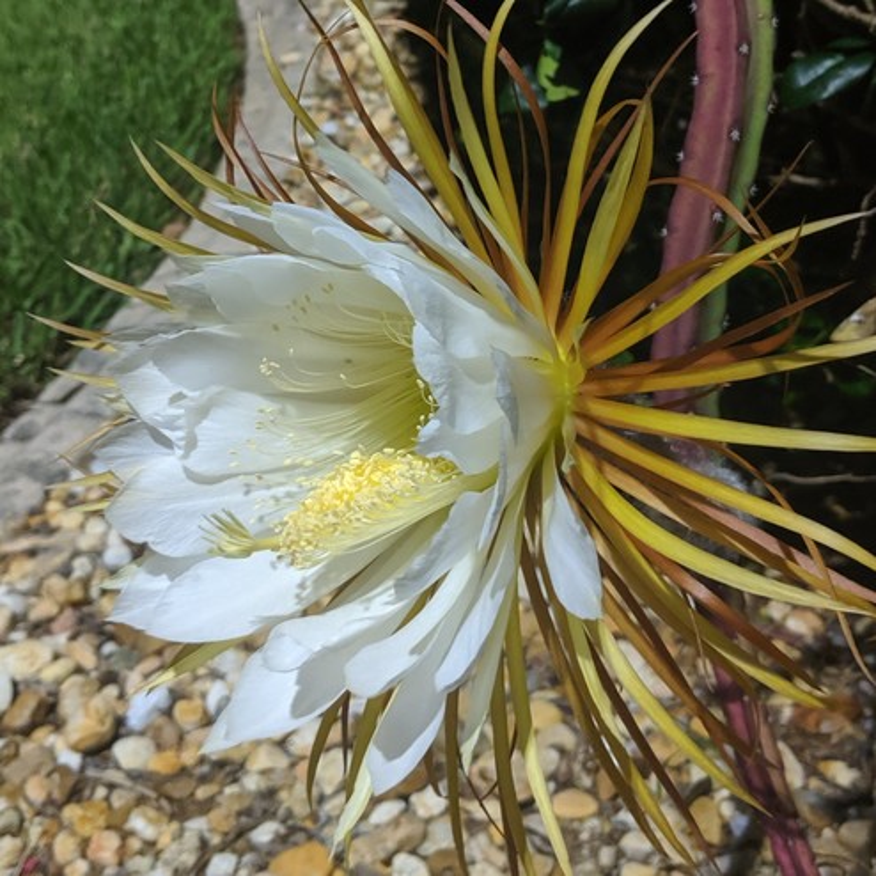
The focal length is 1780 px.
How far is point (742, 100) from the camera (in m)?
0.51
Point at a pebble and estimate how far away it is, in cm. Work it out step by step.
Position in the image: (91, 727)
Opposite edges: (71, 747), (112, 706)
Size in pixels = √((112 − 71)² + (747 − 706)²) = 58 px
Real size ≈ 2.6 cm
Distance from the camera = focal length × real size / size in pixels = 1780 × 2.6 / 58 = 79.8 cm
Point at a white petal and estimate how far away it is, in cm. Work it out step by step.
Position in the image: (210, 596)
Opposite edges: (116, 603), (312, 589)
Size in pixels = √((312 − 116)² + (603 − 589)²) = 196 px
Real size ≈ 5.6 cm
Distance from the camera = focal length × real size / size in pixels = 1780 × 5.6 / 196 = 50.9 cm
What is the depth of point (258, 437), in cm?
52.3
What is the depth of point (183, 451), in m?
0.51
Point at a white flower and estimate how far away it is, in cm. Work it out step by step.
Position in the image: (346, 469)
Opposite edges: (325, 144), (378, 788)
Size in pixels = √((378 − 325)² + (788 − 144)²) = 646 px
Real size ≈ 18.1 cm
Distance from the camera = focal length × real size / size in pixels = 1780 × 18.1 / 646 = 49.9 cm
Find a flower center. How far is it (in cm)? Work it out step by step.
Position in the image: (367, 502)
Opposite edges: (279, 539), (454, 465)
Size in pixels = √((454 − 279)² + (539 − 465)²) = 190 px
Real size ≈ 5.5 cm
Distance from the camera = focal length × real size / size in pixels = 1780 × 5.5 / 190 = 51.5 cm
